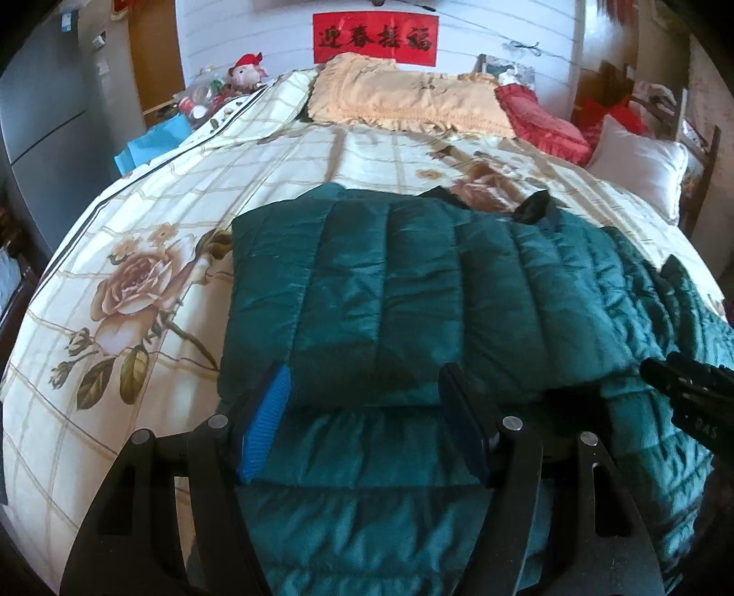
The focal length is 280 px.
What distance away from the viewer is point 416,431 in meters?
0.133

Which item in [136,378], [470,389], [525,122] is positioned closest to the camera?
[470,389]

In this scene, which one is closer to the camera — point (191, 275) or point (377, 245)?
point (377, 245)

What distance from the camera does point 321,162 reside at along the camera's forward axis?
41.9 cm

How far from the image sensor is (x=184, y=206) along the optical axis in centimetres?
35.6

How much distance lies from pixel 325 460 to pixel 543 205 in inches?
12.65

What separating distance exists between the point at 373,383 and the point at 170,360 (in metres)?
0.171

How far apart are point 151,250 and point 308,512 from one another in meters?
0.353

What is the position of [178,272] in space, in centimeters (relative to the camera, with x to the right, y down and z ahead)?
(-20.1, -3.0, 26.1)

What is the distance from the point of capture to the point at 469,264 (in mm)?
173

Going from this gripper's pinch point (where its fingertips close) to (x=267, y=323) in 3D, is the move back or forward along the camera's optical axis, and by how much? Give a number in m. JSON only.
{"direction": "forward", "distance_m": 0.027}

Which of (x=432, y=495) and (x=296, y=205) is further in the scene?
(x=296, y=205)

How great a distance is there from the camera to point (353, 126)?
0.683 metres

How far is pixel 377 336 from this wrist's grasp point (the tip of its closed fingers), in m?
0.026

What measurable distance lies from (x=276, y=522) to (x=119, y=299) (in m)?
0.295

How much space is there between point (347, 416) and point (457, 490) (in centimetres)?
7.0

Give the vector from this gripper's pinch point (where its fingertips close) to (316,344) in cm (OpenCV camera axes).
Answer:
(-2.5, -1.1, 1.8)

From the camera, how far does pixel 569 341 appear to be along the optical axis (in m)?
0.139

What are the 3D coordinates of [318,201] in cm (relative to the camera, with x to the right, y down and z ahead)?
(-3.6, -8.0, 21.8)

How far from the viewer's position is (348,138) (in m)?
0.466

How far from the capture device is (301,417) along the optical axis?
13.9 cm

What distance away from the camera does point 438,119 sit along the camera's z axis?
70.3cm

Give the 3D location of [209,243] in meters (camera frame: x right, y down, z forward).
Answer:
(-0.173, -0.064, 0.281)

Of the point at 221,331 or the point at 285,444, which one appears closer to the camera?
the point at 285,444

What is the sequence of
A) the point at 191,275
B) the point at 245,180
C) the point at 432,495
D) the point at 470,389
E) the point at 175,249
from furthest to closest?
1. the point at 245,180
2. the point at 175,249
3. the point at 191,275
4. the point at 432,495
5. the point at 470,389

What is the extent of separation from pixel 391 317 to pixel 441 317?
2.8 centimetres

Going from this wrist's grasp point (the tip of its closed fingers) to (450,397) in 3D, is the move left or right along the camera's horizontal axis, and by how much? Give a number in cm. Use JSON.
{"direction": "right", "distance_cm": 3.3}
